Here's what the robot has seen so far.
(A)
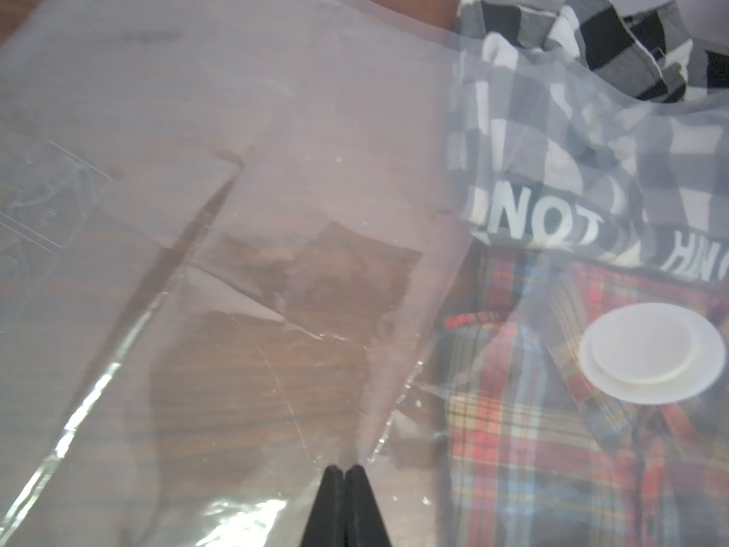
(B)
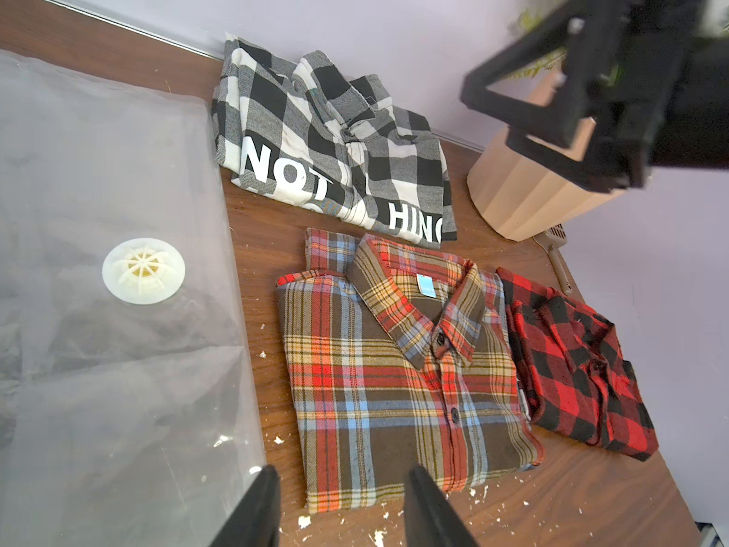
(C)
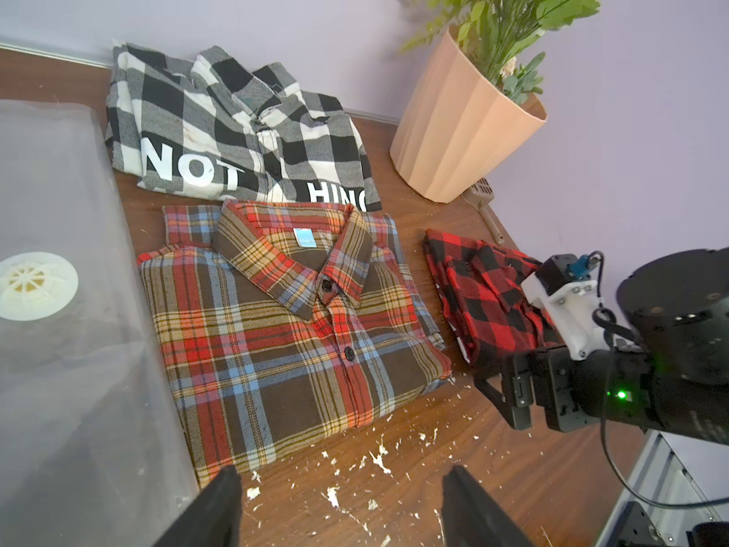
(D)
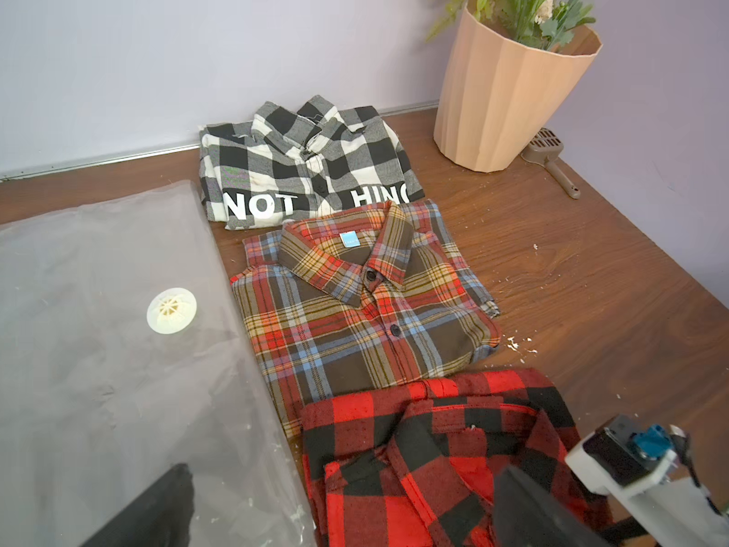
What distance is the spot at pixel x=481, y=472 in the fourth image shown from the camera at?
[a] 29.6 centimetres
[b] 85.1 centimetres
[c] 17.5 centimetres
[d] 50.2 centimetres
[a]
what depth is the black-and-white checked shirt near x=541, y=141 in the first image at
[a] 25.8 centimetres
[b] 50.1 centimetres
[a]
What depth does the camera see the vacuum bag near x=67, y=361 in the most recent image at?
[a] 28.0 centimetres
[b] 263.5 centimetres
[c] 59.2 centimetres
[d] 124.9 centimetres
[a]
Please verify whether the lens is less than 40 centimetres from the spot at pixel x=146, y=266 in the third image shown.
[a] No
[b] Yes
[b]
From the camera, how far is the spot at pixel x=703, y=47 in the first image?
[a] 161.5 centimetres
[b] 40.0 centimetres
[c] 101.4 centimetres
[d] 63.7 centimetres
[b]
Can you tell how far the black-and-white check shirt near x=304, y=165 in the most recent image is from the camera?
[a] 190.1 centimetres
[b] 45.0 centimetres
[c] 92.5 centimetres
[b]
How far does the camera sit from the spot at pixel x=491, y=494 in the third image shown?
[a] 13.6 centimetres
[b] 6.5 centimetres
[b]
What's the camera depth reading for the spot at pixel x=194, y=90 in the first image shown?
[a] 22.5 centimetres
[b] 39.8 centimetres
[a]
